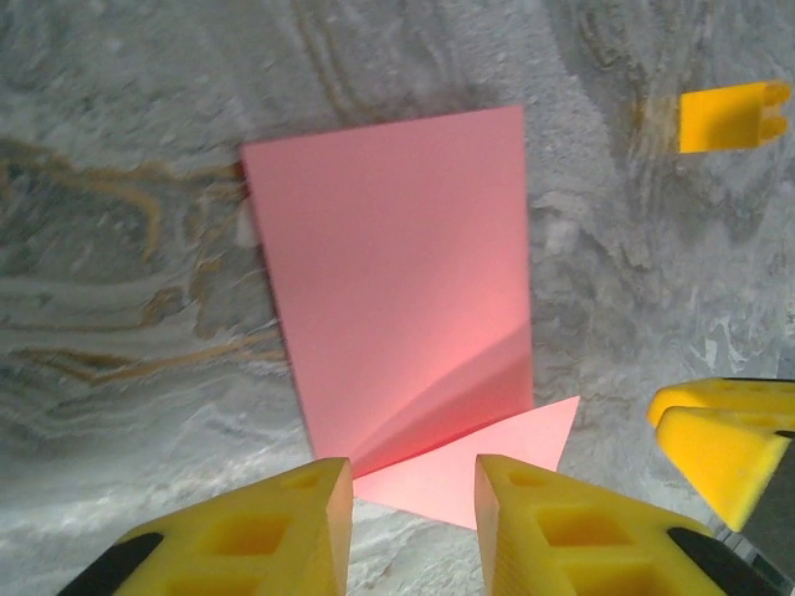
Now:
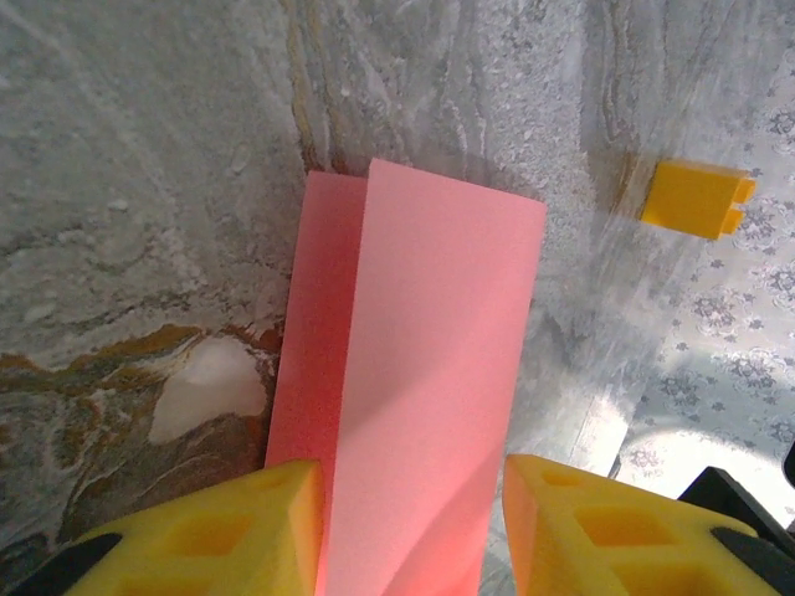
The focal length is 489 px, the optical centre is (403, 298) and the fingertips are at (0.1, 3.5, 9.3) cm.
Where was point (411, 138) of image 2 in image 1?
[391, 52]
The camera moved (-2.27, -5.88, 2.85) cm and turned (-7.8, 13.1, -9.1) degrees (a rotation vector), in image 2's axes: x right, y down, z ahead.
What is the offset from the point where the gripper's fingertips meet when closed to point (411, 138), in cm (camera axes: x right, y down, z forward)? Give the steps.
Same point in image 1: (391, 52)
Lens distortion: small
Without the rotation = (391, 52) rotated by (7.8, -13.1, 9.1) degrees = (321, -54)
Shift in y = -54 - 138 = -192 px
Pixels from centre = -54 - 298 = -352 px
Depth = (focal length * move down - pixels from centre * move ahead) / shift = (489 * (-5.88) - (-352) * 2.85) / (-192) = (-2875.32 - (-1003.2)) / (-192) = -1872.12 / (-192) = 9.8 cm
Right of the camera = (x - centre x) * depth / focal length = (411 - 403) * 9.8 / 489 = 0.2 cm
Down from the camera = (y - centre y) * depth / focal length = (138 - 298) * 9.8 / 489 = -3.2 cm
From the fingertips = (right, down, depth) - fingertips = (0.2, -3.2, 9.8) - (0.1, 3.5, 9.3) = (0.1, -6.7, 0.5) cm
Between the fingers? no
